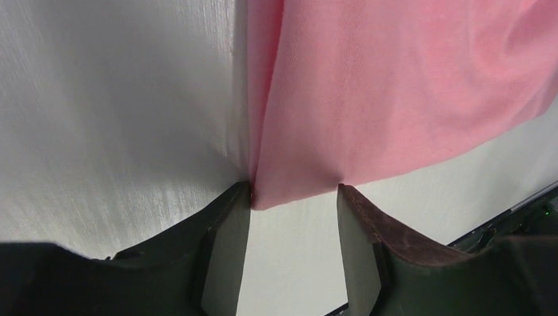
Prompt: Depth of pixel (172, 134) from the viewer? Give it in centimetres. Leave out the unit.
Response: 11.8

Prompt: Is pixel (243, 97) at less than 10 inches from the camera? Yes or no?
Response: Yes

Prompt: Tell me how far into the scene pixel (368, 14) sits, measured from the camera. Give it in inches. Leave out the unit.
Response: 4.3

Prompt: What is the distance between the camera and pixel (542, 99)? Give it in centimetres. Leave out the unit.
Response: 21.2

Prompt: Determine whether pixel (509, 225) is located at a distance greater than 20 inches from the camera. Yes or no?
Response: No

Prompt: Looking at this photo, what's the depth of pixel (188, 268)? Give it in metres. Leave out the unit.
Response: 0.065

